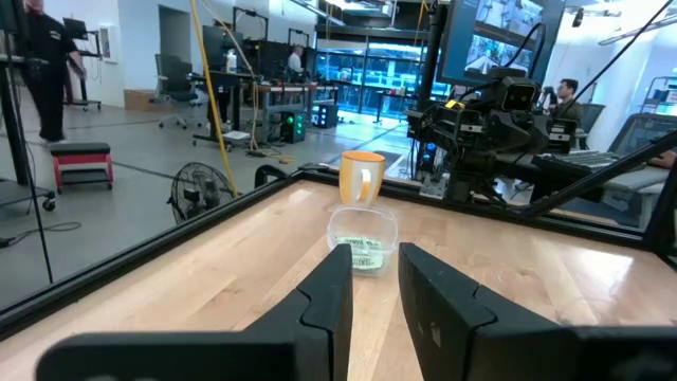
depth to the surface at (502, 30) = 118.6 centimetres
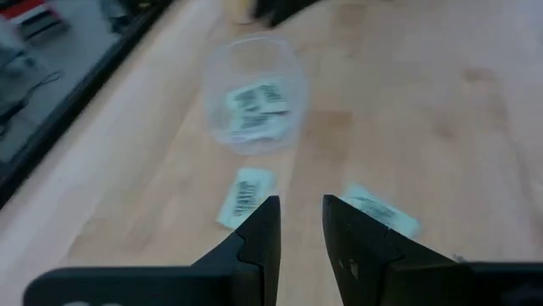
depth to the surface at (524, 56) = 28.7 centimetres
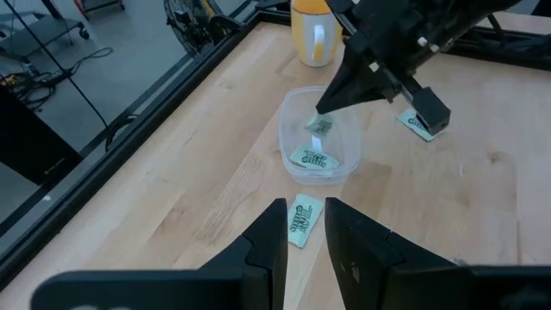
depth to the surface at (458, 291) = 3.8 centimetres
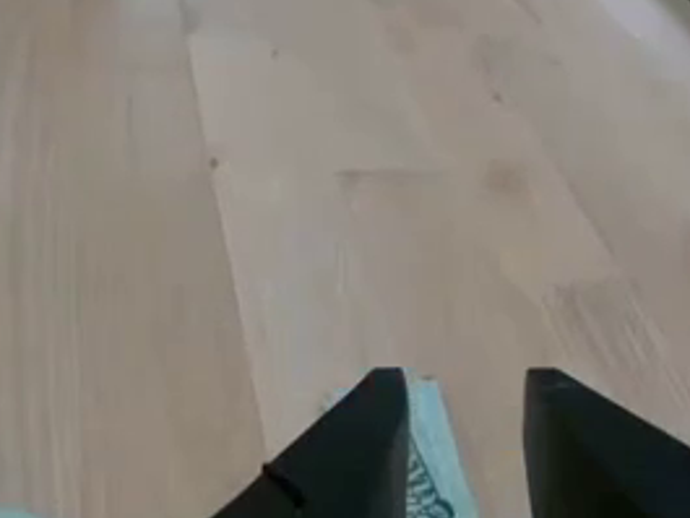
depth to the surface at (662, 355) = 28.0 centimetres
